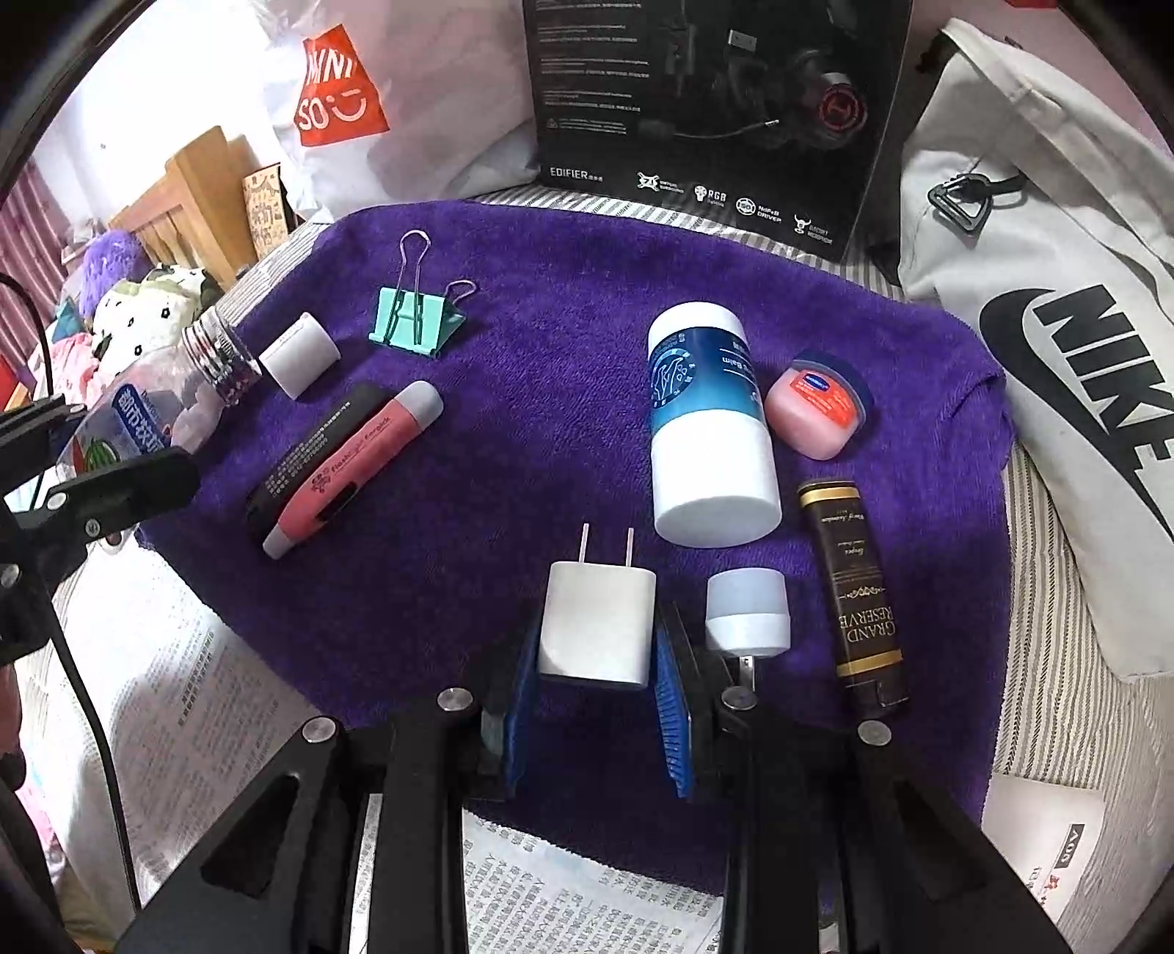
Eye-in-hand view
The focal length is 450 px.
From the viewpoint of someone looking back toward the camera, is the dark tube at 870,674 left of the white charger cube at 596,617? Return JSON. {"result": "yes"}
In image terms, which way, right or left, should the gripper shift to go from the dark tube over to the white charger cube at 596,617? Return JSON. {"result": "left"}
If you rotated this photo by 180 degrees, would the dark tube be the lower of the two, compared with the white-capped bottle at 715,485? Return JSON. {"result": "no"}
